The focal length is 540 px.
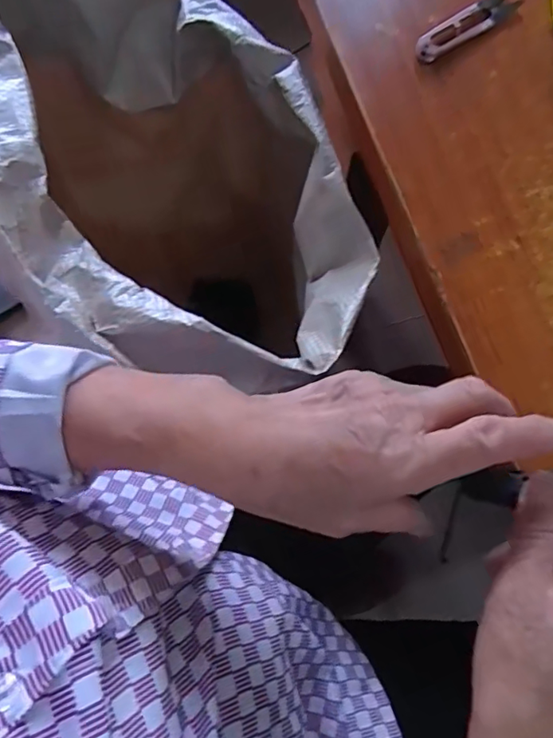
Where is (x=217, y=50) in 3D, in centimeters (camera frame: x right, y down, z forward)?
(-5.3, -29.1, 49.4)

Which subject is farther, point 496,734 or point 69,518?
point 69,518

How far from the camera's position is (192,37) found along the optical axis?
475 millimetres

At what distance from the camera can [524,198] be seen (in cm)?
38.1

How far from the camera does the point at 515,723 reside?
204 mm

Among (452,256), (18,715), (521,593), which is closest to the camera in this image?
(18,715)

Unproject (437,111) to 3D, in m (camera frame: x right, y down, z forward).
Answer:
(0.121, -0.192, 0.398)

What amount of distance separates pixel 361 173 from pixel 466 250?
29.5 centimetres

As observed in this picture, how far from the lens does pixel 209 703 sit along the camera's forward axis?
10.25 inches

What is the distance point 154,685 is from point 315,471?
12.3cm

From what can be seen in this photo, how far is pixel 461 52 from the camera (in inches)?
16.17

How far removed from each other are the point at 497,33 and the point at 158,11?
29.3cm

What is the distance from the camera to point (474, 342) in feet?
1.168

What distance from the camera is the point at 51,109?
1.860 feet

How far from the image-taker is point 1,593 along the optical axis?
0.217 m

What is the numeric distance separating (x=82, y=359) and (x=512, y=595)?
0.223 metres

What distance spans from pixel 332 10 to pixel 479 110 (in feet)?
0.439

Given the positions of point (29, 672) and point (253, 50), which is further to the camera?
point (253, 50)

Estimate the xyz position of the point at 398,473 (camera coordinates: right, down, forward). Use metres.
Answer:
(0.051, 0.044, 0.224)

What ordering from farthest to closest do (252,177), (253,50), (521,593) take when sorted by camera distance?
(252,177) → (253,50) → (521,593)

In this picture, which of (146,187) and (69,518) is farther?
(146,187)

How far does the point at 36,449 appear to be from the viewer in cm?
25.9

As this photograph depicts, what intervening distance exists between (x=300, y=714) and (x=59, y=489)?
0.194 metres
